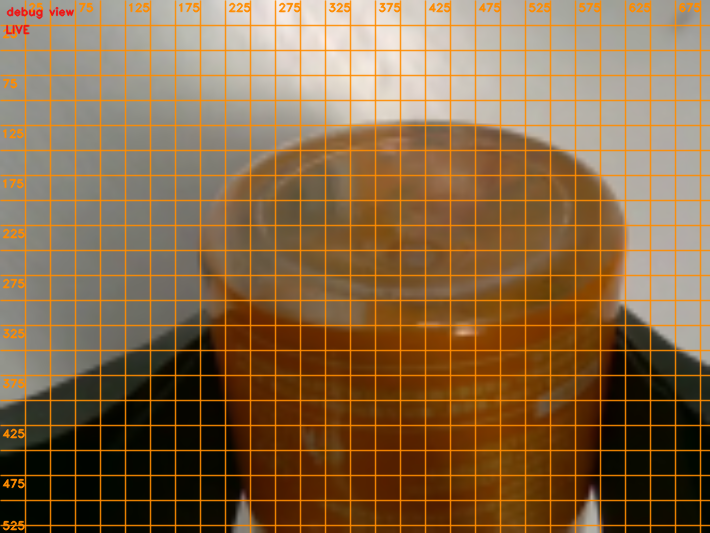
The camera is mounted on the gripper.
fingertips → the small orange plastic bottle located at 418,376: 6.3 centimetres
